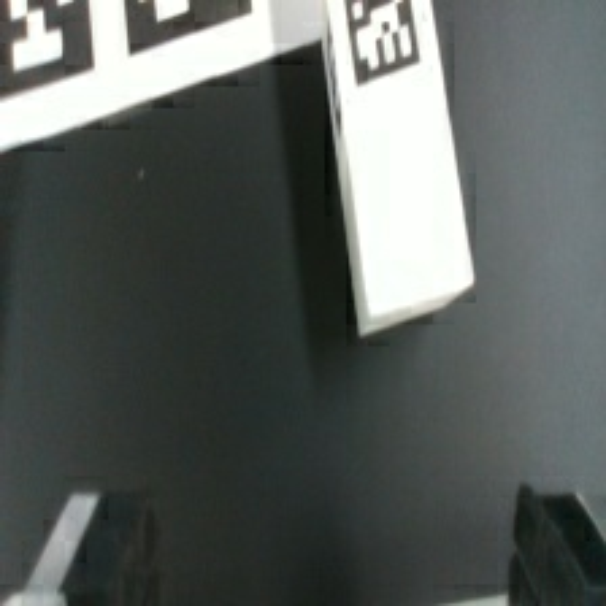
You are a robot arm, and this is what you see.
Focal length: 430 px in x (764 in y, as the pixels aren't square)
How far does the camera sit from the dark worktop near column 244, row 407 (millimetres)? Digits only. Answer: 151
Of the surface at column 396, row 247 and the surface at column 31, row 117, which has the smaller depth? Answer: surface at column 396, row 247
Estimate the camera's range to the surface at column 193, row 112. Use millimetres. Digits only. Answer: 161
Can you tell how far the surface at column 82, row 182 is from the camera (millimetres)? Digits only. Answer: 160
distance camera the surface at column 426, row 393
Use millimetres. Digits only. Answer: 150
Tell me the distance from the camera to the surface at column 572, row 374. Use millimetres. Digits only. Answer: 149
